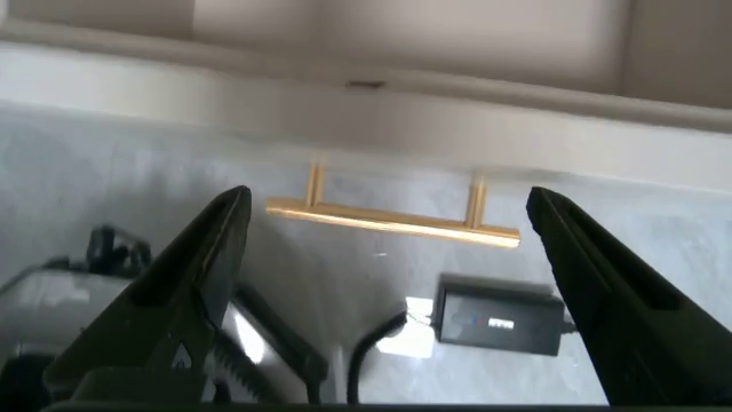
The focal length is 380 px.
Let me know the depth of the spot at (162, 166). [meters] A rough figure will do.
approx. 0.63 meters
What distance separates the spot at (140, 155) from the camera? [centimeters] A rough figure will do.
approx. 63 centimeters
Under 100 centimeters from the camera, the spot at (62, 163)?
yes
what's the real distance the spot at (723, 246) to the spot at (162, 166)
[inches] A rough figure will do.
approx. 37 inches
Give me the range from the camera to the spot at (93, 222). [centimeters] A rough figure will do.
approx. 65 centimeters
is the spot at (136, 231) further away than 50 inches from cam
no
